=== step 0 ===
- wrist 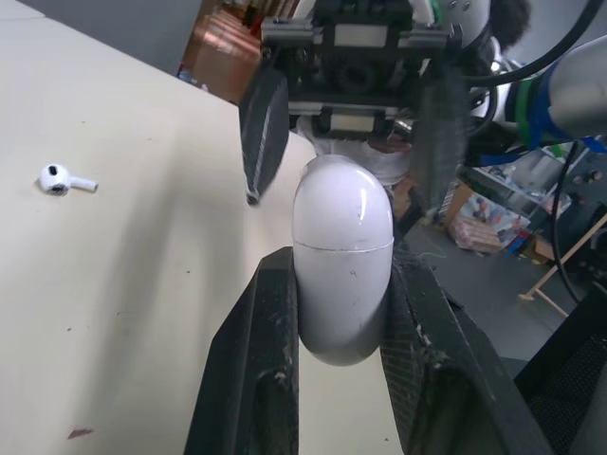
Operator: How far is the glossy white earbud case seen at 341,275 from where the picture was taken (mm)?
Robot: 71 mm
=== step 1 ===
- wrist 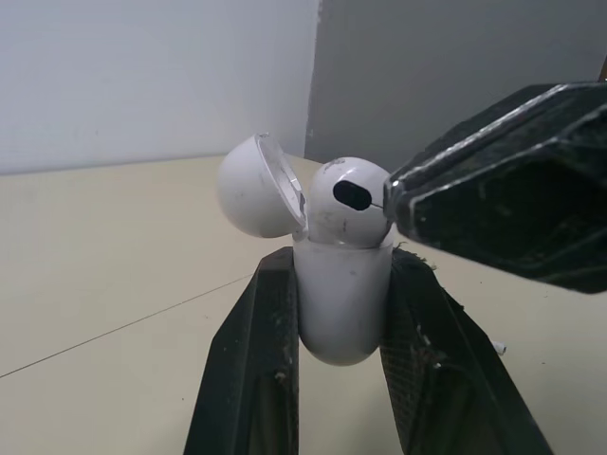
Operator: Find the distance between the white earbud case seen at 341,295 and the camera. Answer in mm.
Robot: 72 mm
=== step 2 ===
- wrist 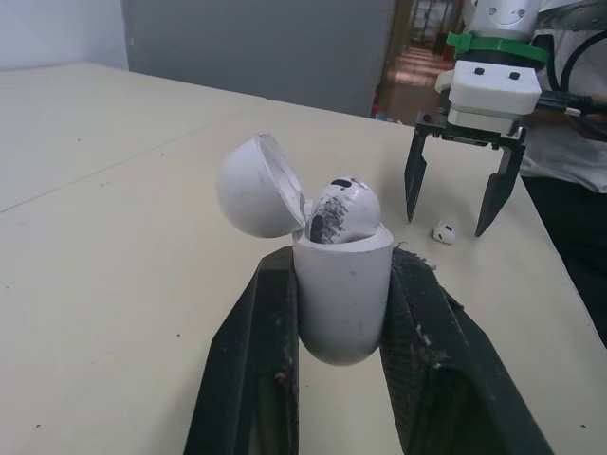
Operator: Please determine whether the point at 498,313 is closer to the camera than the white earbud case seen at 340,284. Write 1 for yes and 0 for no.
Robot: 0
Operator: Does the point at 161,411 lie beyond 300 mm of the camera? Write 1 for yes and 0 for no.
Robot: 0
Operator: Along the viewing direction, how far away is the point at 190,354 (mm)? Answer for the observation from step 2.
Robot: 167 mm
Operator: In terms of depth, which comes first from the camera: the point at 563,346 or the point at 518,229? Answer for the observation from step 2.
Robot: The point at 563,346
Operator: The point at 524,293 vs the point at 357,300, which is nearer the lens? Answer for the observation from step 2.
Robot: The point at 357,300
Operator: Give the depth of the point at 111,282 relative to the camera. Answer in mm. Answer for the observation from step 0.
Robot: 200 mm
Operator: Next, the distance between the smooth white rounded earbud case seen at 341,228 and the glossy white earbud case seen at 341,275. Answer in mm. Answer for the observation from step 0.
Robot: 9 mm
